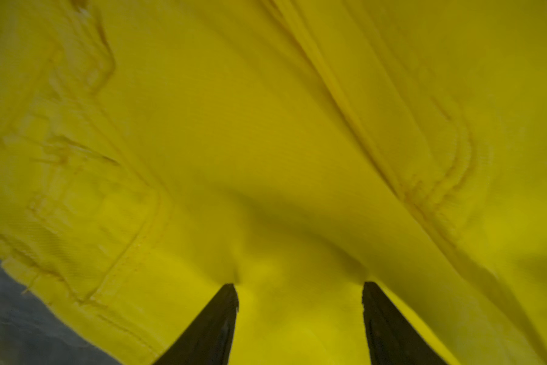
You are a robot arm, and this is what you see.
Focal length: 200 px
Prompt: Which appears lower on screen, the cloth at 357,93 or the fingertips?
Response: the fingertips

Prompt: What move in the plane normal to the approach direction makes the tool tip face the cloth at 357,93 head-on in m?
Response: right: 0.024; up: 0.080

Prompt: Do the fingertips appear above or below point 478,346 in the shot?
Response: above

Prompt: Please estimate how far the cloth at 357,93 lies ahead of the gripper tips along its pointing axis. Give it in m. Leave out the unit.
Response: 0.022

